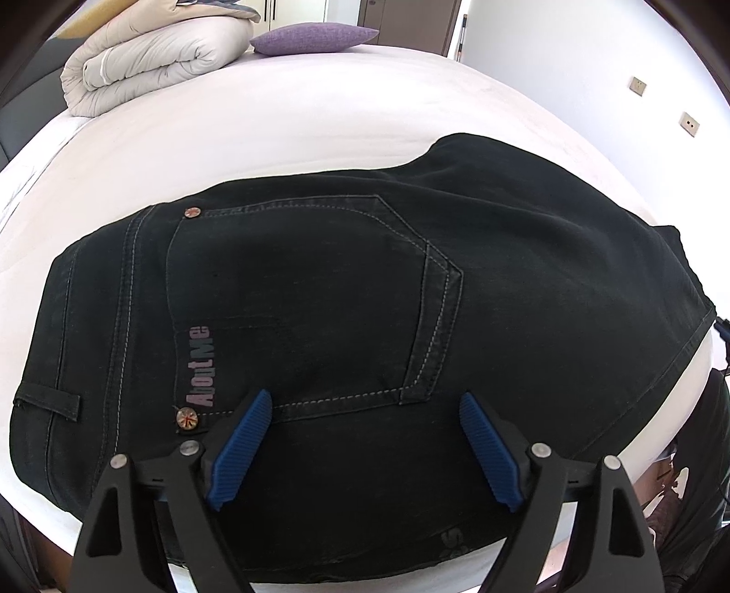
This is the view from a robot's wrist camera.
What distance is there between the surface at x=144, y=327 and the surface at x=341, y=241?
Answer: 0.109 m.
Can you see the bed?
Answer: Yes.
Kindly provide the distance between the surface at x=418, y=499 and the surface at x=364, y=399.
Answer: 0.049 m.
